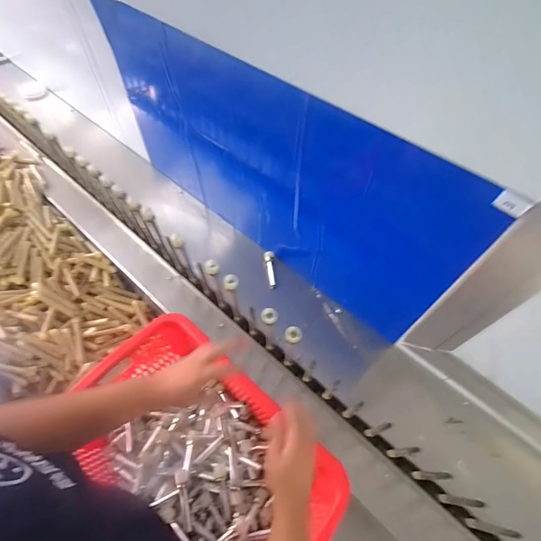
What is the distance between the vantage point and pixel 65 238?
0.857 m

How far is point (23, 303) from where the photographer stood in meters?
0.767

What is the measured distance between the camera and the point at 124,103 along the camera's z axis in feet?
4.366

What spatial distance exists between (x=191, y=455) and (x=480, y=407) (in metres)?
0.583

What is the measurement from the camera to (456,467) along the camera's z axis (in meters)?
0.587

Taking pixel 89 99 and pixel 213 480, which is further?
pixel 89 99

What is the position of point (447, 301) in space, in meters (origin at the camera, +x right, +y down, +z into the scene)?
(0.291, 0.051, 0.531)

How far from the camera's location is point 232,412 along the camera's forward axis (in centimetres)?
71.9

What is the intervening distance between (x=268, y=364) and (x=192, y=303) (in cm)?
34.6

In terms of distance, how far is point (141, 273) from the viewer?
110.3 cm

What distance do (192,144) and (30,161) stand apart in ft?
1.535

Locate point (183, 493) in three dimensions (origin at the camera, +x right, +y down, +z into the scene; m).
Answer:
(-0.160, 0.411, 0.593)

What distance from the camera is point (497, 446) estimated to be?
0.608 meters

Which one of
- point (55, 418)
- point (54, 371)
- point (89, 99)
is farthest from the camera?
point (89, 99)

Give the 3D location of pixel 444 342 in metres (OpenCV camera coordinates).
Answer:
(0.328, 0.136, 0.608)

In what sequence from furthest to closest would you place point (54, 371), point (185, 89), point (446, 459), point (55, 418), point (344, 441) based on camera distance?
point (185, 89)
point (54, 371)
point (344, 441)
point (446, 459)
point (55, 418)

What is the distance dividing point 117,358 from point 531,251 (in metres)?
0.741

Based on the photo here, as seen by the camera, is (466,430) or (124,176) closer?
(466,430)

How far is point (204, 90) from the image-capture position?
108.1cm

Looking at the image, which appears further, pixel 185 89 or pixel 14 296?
pixel 185 89

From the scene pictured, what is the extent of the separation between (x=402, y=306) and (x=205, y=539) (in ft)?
2.170

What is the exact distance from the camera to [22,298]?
764 millimetres

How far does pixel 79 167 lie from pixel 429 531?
1048 mm
